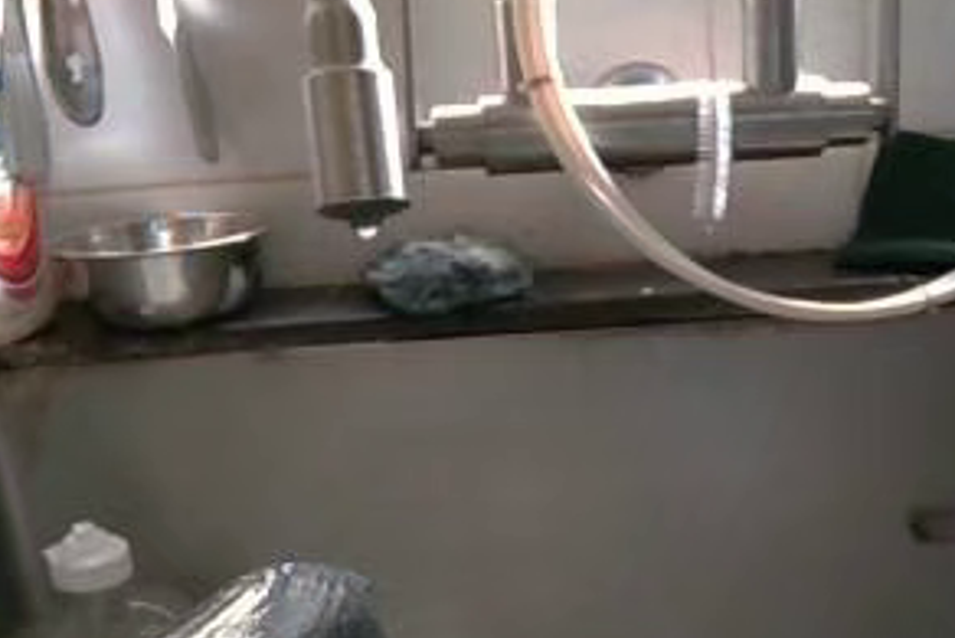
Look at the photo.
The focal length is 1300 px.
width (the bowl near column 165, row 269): 0.07 m
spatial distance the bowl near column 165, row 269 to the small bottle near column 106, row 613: 0.14 m
